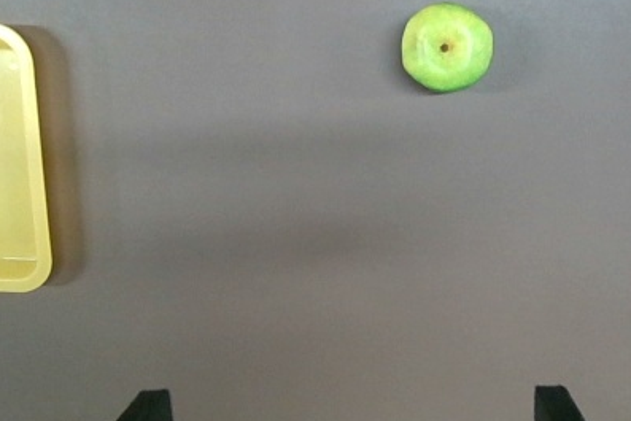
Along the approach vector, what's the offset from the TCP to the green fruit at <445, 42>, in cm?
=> 35.5 centimetres
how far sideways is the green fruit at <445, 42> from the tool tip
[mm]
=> right by 56 millimetres
